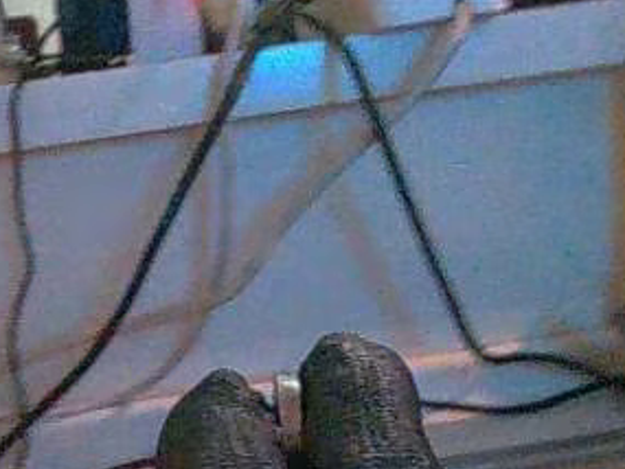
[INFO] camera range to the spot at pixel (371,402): 86 millimeters
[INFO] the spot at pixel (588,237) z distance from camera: 538 millimeters
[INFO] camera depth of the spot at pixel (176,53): 526 millimeters
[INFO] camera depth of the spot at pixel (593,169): 531 millimeters
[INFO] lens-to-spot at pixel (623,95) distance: 522 millimeters
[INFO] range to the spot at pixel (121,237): 493 millimeters
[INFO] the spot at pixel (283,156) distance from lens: 507 millimeters
